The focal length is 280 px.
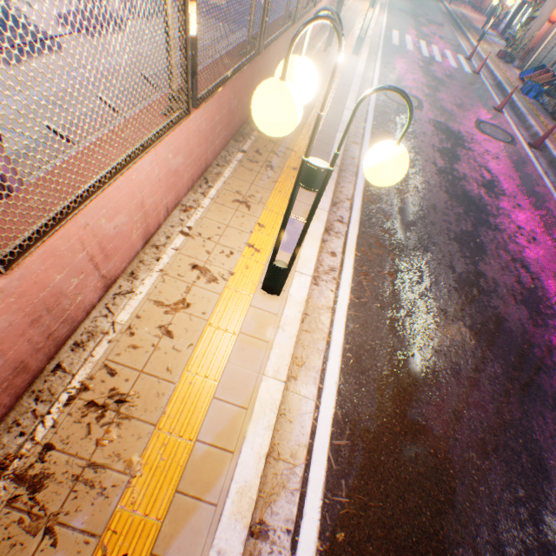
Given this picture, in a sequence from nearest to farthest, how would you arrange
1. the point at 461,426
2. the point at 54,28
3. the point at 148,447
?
the point at 148,447 → the point at 461,426 → the point at 54,28

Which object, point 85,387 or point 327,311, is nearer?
point 85,387

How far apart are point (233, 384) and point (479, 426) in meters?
2.80

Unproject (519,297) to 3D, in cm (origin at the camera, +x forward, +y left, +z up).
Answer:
(454, -395, -32)

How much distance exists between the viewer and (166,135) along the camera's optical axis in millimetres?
2693

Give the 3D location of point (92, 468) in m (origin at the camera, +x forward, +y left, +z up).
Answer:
(2.03, 1.35, -1.39)

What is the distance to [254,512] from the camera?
7.33 feet

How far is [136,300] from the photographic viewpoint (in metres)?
2.84

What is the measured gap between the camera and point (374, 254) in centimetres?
436

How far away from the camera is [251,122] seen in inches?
213

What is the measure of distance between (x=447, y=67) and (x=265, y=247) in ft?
51.0

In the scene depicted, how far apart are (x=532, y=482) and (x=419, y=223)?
384cm

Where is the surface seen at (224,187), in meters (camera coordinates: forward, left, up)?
(4.16, 0.80, 1.36)

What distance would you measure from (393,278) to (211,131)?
3.36 m

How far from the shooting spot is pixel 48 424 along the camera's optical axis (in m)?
2.12

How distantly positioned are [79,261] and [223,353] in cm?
146

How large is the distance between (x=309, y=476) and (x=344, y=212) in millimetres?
3810

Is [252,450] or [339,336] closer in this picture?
[252,450]

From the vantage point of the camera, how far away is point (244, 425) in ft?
7.89

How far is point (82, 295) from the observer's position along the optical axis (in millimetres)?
2410

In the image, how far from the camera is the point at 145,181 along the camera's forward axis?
2734 mm

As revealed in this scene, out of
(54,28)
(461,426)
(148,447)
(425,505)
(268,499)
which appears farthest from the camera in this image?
(54,28)

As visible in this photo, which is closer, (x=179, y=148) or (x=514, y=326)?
(x=179, y=148)
